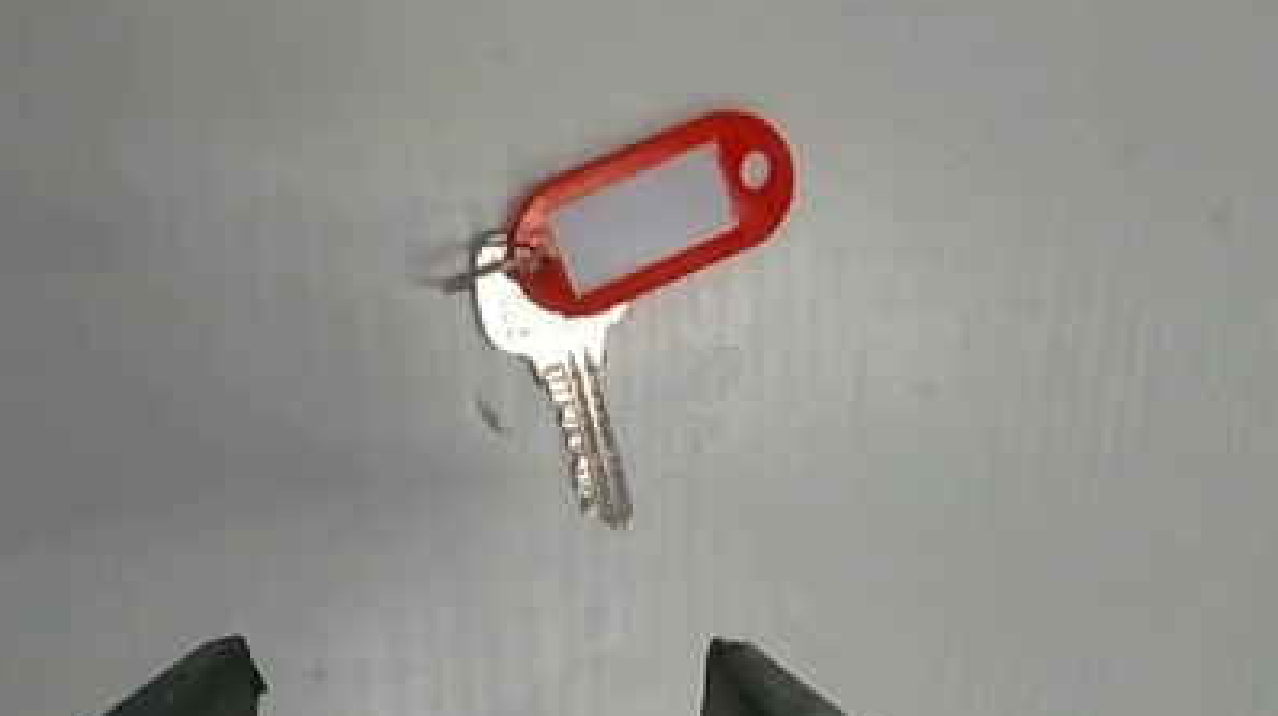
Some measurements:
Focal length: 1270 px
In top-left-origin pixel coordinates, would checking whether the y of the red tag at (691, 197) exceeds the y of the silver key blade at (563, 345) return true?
no
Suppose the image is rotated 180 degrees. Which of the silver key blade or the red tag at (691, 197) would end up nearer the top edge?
the silver key blade
